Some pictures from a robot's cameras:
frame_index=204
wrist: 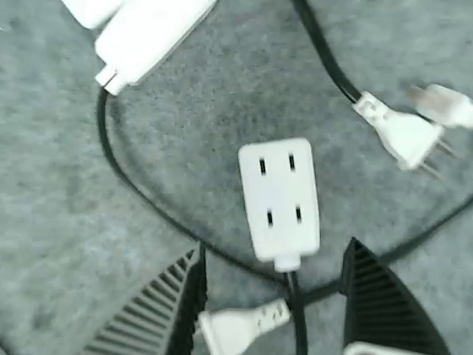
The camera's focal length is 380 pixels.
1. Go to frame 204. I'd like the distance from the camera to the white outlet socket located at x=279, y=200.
The white outlet socket located at x=279, y=200 has a depth from the camera of 157mm.
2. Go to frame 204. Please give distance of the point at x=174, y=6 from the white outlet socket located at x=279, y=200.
Between the point at x=174, y=6 and the white outlet socket located at x=279, y=200, the distance is 83mm.
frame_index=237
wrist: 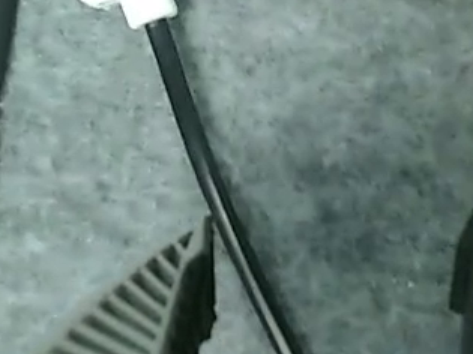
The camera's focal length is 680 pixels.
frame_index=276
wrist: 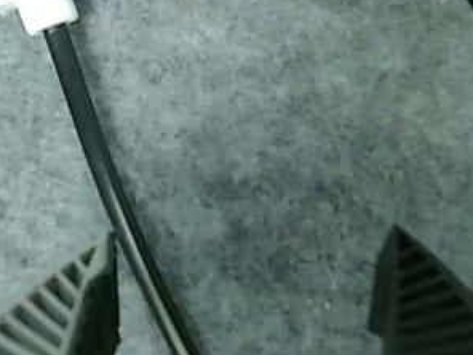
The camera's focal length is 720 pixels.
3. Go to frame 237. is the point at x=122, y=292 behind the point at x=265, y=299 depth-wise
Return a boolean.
False
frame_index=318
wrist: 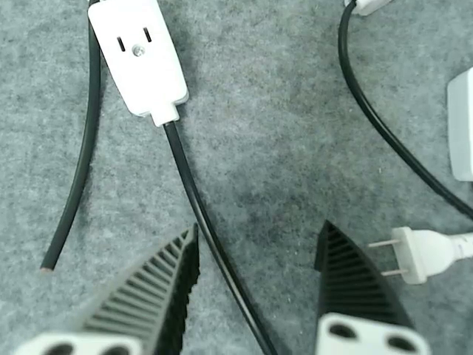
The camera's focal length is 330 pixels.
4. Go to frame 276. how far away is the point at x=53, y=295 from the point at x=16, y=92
In the real scene, the point at x=16, y=92 and the point at x=53, y=295 are separated by 70mm, point to point.
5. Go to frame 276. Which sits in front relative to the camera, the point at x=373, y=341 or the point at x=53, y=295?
From the camera's viewpoint, the closer of the point at x=373, y=341 and the point at x=53, y=295 is the point at x=53, y=295.
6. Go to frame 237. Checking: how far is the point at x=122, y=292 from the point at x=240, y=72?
The point at x=240, y=72 lies at a distance from the point at x=122, y=292 of about 73mm.
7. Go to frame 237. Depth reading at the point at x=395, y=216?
The point at x=395, y=216 appears at a camera distance of 157mm.
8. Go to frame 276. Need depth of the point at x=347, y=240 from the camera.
The estimated depth of the point at x=347, y=240 from the camera is 161mm.
